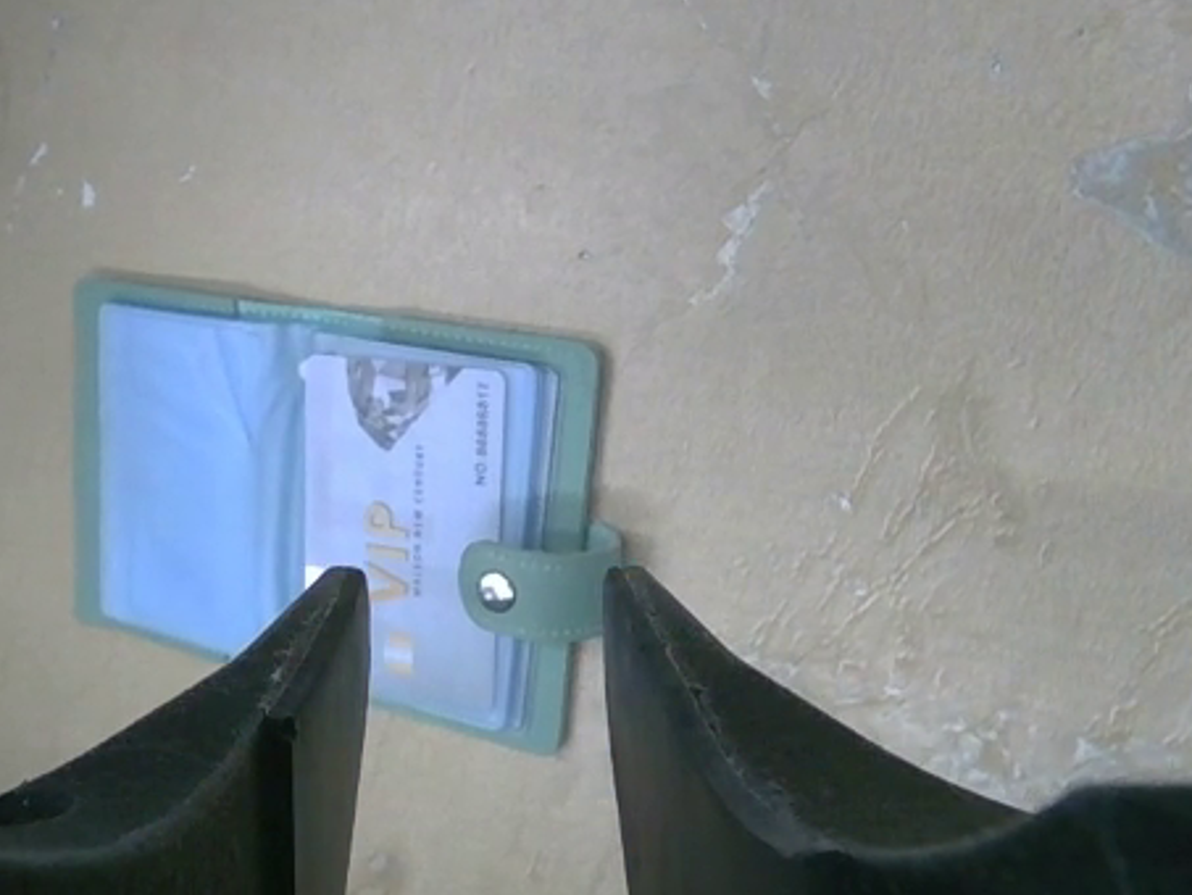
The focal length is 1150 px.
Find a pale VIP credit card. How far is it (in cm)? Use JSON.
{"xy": [401, 414], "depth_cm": 28.4}
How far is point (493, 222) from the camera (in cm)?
27.1
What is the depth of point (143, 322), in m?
0.315
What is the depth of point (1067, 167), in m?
0.217
